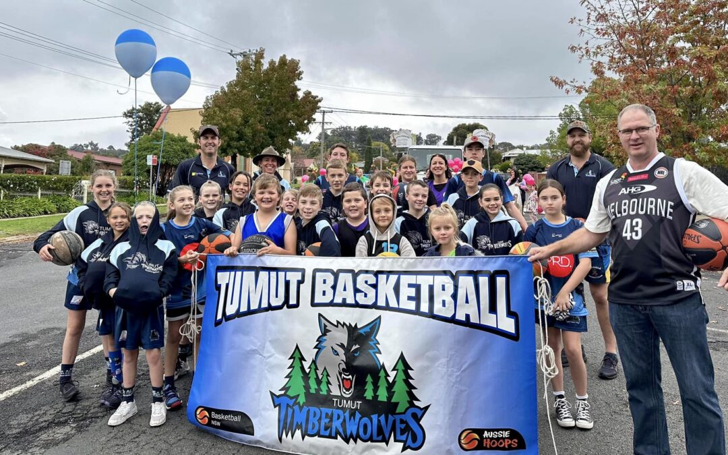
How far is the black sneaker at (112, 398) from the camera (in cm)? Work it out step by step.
Edges: (112, 384), (112, 409)
Actual size across the line of sight ≈ 21.8 cm
Size in pixels = 409 - 384 = 25 px
Focal length ≈ 460 px
Distance = focal length · actual size / size in pixels = 460 · 21.8 / 25 = 401.1 cm
